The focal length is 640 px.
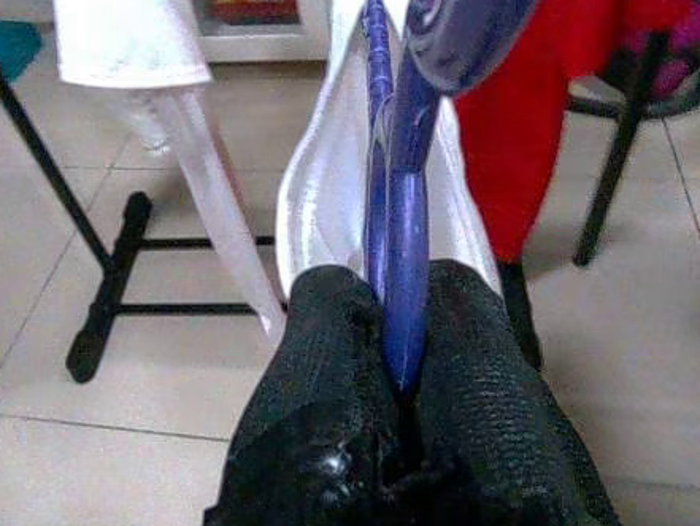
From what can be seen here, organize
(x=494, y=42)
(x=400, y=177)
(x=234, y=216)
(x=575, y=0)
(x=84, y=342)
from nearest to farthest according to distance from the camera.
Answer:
(x=494, y=42) → (x=400, y=177) → (x=575, y=0) → (x=234, y=216) → (x=84, y=342)

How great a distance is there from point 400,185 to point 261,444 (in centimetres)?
3.5

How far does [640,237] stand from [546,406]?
3.585 feet

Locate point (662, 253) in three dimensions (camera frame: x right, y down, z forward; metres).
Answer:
(0.494, -0.016, 1.032)

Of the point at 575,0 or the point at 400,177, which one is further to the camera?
the point at 575,0

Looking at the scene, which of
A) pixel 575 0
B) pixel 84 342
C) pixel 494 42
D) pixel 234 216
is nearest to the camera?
pixel 494 42

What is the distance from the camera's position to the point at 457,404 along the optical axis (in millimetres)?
64

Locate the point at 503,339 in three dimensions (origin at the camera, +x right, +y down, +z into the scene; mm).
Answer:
(17, 8, 73)

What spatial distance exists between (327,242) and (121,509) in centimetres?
81.7

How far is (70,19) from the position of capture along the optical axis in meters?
0.494

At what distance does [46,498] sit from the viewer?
86.1cm

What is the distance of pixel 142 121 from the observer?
2.312 feet

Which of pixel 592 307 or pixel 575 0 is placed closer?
pixel 575 0

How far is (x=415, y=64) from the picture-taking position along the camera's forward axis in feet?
0.208

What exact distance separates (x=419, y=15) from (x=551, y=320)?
963 mm

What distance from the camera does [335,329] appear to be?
0.237 feet

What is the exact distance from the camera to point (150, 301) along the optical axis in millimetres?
1040

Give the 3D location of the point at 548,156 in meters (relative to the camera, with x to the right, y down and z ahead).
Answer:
(0.219, -0.118, 0.711)

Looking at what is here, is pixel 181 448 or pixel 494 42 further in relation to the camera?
pixel 181 448

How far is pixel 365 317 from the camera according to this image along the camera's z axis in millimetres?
76

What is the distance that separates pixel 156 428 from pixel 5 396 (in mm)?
252

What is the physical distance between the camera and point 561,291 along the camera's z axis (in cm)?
100.5
